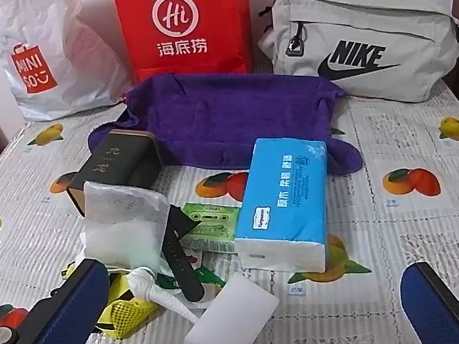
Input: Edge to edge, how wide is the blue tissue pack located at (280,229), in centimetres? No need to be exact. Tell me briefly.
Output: 8 centimeters or so.
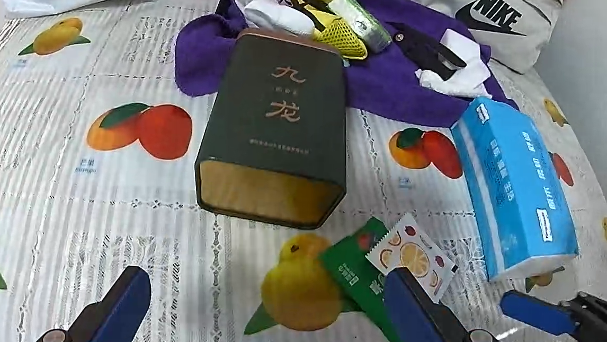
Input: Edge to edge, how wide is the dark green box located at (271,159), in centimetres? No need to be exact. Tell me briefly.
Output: 8 centimeters or so.
